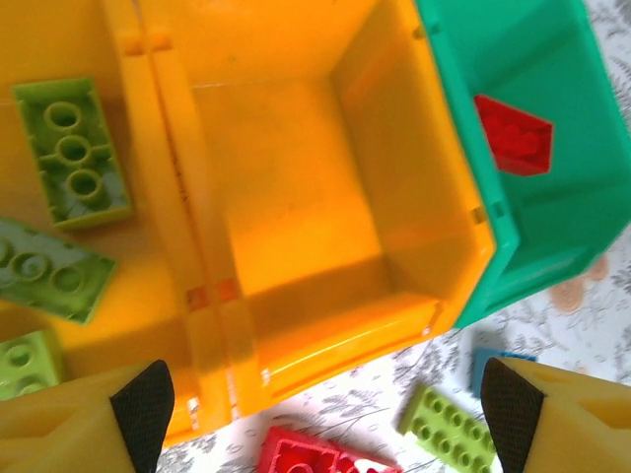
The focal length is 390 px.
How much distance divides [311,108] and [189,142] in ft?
0.394

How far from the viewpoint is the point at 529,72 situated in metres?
0.251

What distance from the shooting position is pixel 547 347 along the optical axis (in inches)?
10.74

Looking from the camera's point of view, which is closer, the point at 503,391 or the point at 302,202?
the point at 503,391

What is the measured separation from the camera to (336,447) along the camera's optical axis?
195 mm

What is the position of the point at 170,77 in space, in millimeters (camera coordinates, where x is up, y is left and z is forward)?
(55, 52, 132)

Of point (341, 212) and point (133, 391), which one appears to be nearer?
point (133, 391)

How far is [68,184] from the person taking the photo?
0.164 meters

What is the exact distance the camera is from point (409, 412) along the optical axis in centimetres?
22.4

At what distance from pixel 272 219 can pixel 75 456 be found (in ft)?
0.530

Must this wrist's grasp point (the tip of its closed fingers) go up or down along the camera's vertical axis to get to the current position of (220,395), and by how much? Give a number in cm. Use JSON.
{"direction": "down", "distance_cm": 2.6}

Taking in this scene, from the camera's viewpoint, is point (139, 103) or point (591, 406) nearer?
point (591, 406)

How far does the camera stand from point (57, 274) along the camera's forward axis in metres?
0.166

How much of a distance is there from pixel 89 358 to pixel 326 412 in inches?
4.84

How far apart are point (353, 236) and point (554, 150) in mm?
145

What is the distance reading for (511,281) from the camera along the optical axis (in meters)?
0.213

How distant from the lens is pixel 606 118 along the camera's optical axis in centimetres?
21.7

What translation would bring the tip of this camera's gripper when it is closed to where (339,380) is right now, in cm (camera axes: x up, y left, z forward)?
(-4.7, -1.0, 12.3)

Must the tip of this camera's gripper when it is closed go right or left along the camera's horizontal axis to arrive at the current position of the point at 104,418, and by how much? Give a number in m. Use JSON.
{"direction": "left", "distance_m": 0.040}

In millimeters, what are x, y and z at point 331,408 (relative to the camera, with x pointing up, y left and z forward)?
(-95, -7, 213)

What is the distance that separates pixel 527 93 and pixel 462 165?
130 millimetres

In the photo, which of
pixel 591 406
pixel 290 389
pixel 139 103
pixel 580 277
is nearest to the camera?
pixel 591 406

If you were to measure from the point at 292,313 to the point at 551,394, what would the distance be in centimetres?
15.2

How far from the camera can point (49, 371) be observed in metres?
0.151

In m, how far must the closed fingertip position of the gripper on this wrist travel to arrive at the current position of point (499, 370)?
0.040

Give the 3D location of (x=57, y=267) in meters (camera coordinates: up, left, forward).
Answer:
(-0.013, 0.115, 0.167)

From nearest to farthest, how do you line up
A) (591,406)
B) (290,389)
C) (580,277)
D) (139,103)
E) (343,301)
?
(591,406) < (139,103) < (290,389) < (343,301) < (580,277)
